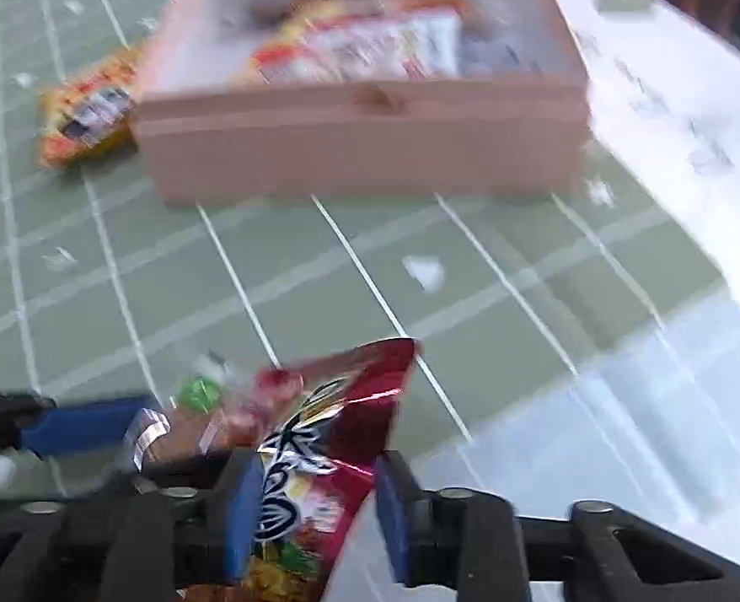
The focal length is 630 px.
Taking depth into account, the red packet @ column 304, row 490 and the spot at pixel column 152, row 561 are 0.053 m apart.
Between the spot at pixel column 553, row 55 and the red packet @ column 304, row 490, the object deeper in the scene is the spot at pixel column 553, row 55.
Compared with the spot at pixel column 152, row 561, the spot at pixel column 105, row 282 is farther from the lens by 0.208 m.
